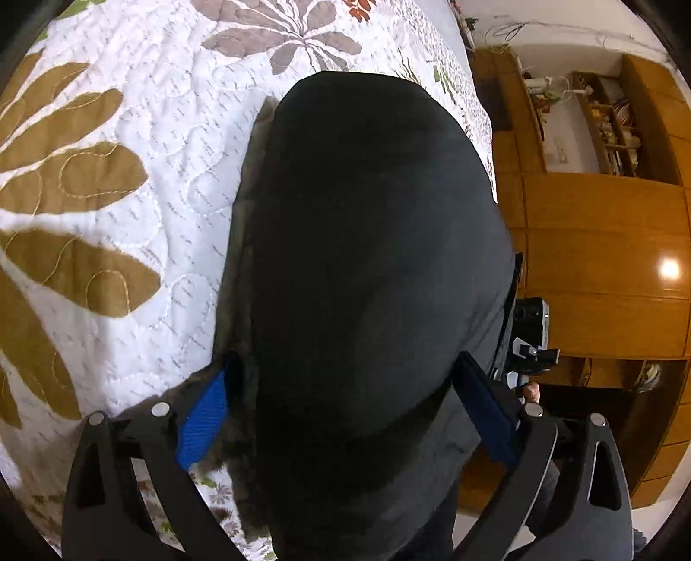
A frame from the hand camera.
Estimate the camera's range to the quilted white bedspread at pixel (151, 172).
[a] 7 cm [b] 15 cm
a
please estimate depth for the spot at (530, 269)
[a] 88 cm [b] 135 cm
b
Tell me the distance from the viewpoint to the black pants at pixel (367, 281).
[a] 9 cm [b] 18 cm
a
